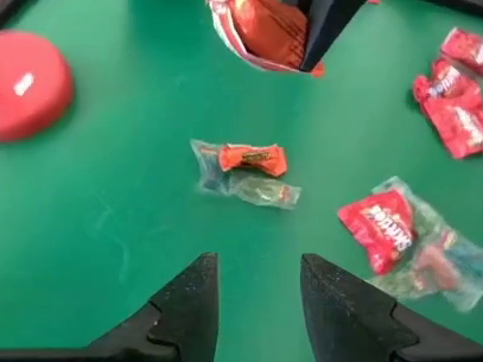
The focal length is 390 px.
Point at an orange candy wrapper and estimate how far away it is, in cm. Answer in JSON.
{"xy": [261, 25], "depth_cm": 17.5}
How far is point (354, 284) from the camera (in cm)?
8.4
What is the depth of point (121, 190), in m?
0.418
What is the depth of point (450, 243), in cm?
40.0
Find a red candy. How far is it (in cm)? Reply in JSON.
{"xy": [377, 217], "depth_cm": 40.2}
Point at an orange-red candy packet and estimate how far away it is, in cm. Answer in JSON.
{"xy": [240, 156], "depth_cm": 41.5}
